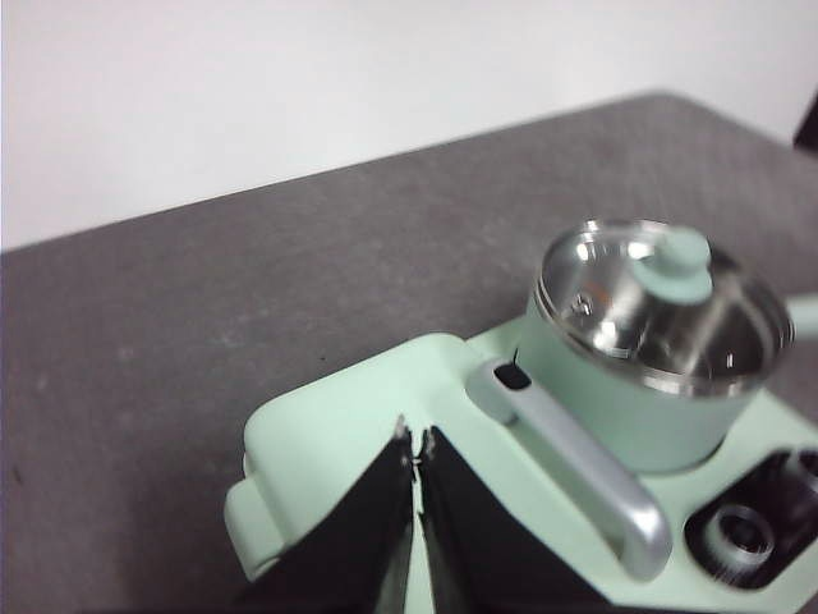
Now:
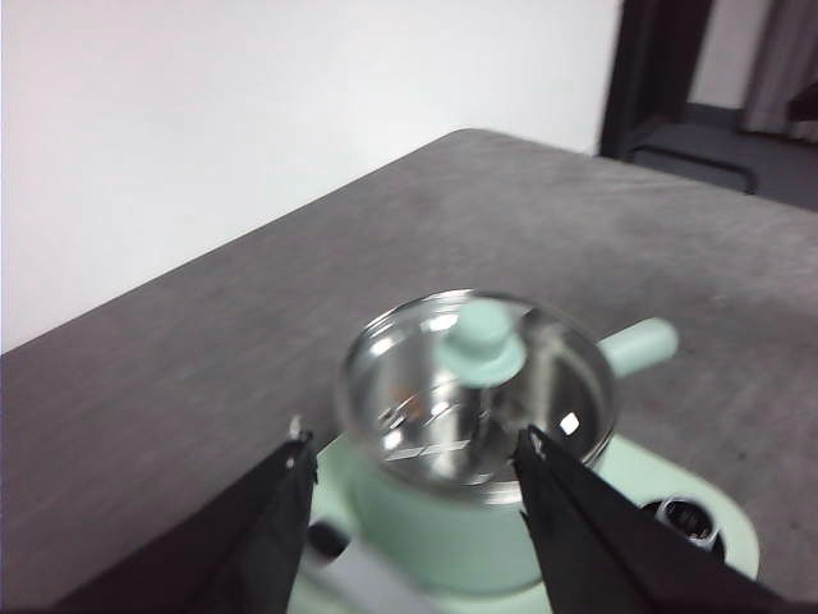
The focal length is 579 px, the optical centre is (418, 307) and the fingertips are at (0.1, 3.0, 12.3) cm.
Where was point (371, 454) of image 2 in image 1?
[560, 325]
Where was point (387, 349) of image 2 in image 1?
[581, 255]
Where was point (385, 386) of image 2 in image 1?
[572, 284]
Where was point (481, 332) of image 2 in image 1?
[682, 254]
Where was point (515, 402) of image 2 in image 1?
[678, 333]
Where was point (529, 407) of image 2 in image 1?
[689, 341]
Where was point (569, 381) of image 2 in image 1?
[735, 329]
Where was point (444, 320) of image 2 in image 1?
[636, 246]
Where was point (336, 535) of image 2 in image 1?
[522, 373]
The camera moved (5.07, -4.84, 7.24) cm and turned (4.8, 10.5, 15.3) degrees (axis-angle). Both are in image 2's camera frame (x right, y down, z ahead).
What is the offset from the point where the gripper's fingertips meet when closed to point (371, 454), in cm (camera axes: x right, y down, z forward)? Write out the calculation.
Same point in image 1: (560, 325)
Lens distortion: small
Corrected for the turn = (560, 325) rotated by (-4.8, -10.5, -15.3) degrees = (459, 349)
Disparity in y = 349 − 454 = -105 px
Pixels from centre = 349 − 307 = 42 px
Depth = (focal length × move down − pixels from centre × move ahead) / disparity = (579 × (-4.84) − 42 × 7.24) / (-105) = (-2802.36 − 304.08) / (-105) = -3106.44 / (-105) = 29.6 cm
Right of the camera = (x − centre x) × depth / focal length = (371 − 418) × 29.6 / 579 = -2.4 cm
Down from the camera = (y − centre y) × depth / focal length = (454 − 307) × 29.6 / 579 = 7.5 cm
Offset = (right, down, depth) − fingertips = (-2.4, 7.5, 29.6) − (0.1, 3.0, 12.3) = (-2.5, 4.5, 17.3) cm
If I closed now, would that point be between the fingertips? no
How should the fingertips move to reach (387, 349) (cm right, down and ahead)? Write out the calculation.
Same point in image 1: (581, 255)
Lens distortion: small
Corrected for the turn = (581, 255) rotated by (-4.8, -10.5, -15.3) degrees = (459, 278)
Disparity in x = 459 − 387 = 72 px
Pixels from centre = 459 − 418 = 41 px
Depth = (focal length × move right − pixels from centre × move ahead) / disparity = (579 × 5.07 − 41 × 7.24) / 72 = (2935.53 − 296.84) / 72 = 2638.69 / 72 = 36.6 cm
Right of the camera = (x − centre x) × depth / focal length = (387 − 418) × 36.6 / 579 = -2.0 cm
Down from the camera = (y − centre y) × depth / focal length = (349 − 307) × 36.6 / 579 = 2.7 cm
Offset = (right, down, depth) − fingertips = (-2.0, 2.7, 36.6) − (0.1, 3.0, 12.3) = (-2.1, -0.3, 24.3) cm
If I closed now, would that point be between the fingertips? no
